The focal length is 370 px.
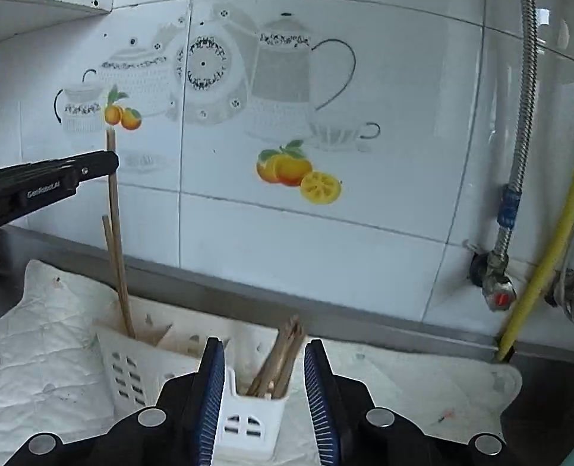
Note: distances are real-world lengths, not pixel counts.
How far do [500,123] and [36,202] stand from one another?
422 millimetres

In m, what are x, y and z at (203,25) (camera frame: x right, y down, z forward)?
(-0.094, -0.249, 0.378)

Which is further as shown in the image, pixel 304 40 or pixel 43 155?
pixel 43 155

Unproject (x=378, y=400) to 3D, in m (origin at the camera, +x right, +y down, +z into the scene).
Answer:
(0.124, 0.216, 0.434)

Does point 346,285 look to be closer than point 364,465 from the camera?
No

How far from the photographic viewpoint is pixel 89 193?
49.3 cm

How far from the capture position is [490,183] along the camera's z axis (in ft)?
1.191

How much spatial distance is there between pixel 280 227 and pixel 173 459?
38.5 centimetres

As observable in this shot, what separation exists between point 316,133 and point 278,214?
105mm

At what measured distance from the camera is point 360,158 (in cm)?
39.3

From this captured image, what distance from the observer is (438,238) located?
0.400m

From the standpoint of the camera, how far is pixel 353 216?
0.416 meters

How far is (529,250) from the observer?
370 mm

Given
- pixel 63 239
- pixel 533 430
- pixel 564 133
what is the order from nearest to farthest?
pixel 564 133
pixel 533 430
pixel 63 239

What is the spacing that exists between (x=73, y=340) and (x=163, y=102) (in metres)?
0.367

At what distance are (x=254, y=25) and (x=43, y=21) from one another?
0.316 m

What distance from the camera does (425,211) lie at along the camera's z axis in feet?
1.291

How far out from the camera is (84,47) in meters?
0.414

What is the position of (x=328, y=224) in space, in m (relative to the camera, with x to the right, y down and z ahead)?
(0.048, -0.010, 0.426)

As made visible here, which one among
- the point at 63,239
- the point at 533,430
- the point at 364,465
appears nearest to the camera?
the point at 364,465

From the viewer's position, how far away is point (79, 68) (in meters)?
0.427

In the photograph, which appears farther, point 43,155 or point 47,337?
point 43,155

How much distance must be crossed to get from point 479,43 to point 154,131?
402mm
